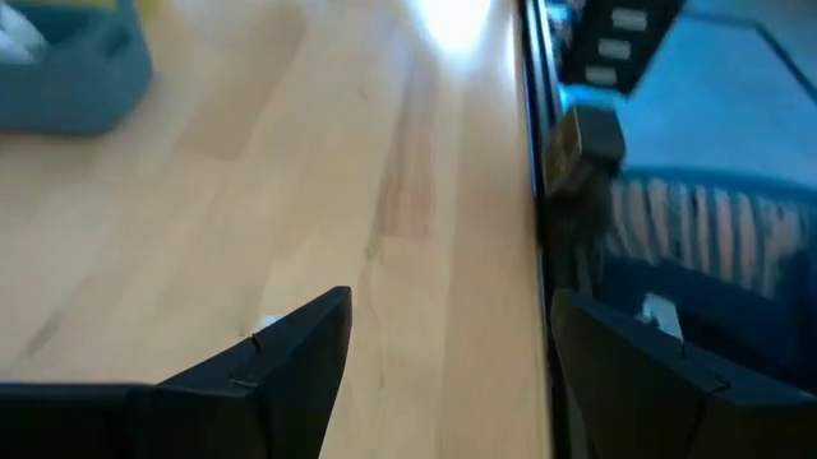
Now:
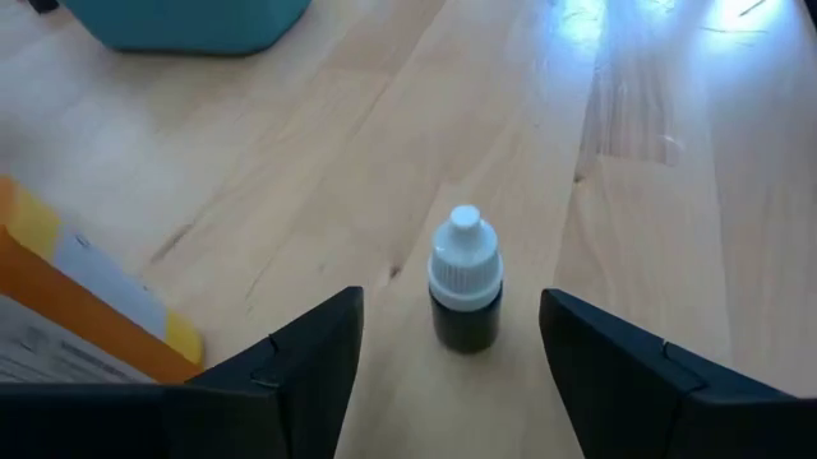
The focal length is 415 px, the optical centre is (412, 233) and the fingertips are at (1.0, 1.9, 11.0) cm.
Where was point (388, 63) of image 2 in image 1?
[231, 146]
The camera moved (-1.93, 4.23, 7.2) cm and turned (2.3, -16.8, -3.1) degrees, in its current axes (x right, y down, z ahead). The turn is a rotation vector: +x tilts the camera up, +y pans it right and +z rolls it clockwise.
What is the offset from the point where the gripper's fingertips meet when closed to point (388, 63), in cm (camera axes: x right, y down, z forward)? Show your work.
In image 1: (231, 146)
Lens distortion: small
Corrected for the turn = (231, 146) rotated by (-2.3, 16.8, 3.1) degrees = (368, 164)
Shift in y = 164 - 63 = 101 px
Pixels from centre = 164 - 233 = -69 px
Depth = (focal length * move down - pixels from centre * move ahead) / shift = (415 * 4.23 - (-69) * 7.2) / 101 = (1755.45 - (-496.8)) / 101 = 2252.25 / 101 = 22.3 cm
Right of the camera = (x - centre x) * depth / focal length = (388 - 412) * 22.3 / 415 = -1.3 cm
Down from the camera = (y - centre y) * depth / focal length = (63 - 233) * 22.3 / 415 = -9.1 cm
Offset = (right, down, depth) - fingertips = (-1.3, -9.1, 22.3) - (1.0, 1.9, 11.0) = (-2.3, -11.0, 11.3) cm
Is that point where the fingertips would close? no
